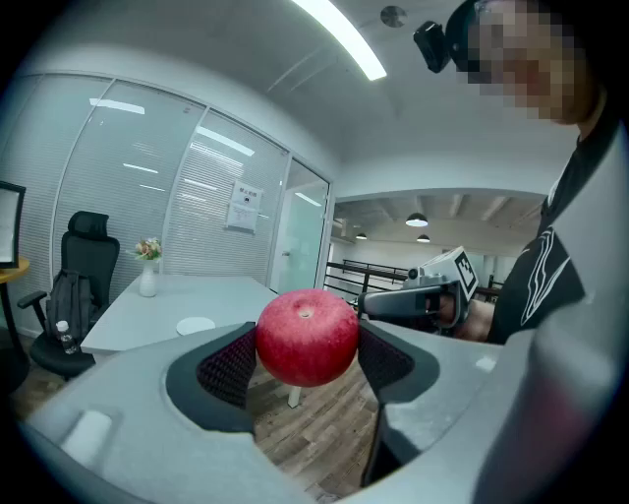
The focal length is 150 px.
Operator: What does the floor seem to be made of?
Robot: The floor seems to be made of wood or wood-look planks.
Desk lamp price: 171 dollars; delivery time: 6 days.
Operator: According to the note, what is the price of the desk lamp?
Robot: The desk lamp's price is 171 dollars.
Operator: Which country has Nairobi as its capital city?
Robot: Nairobi is the capital of Kenya.
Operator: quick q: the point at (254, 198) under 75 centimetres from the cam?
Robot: no
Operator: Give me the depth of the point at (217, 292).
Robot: around 89 centimetres
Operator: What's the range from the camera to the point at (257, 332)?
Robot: around 8 centimetres
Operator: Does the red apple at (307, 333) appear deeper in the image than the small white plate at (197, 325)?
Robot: no
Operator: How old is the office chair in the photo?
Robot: Can't tell from the photo.
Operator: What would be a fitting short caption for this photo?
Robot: Gripper holding a round red fruit in an office
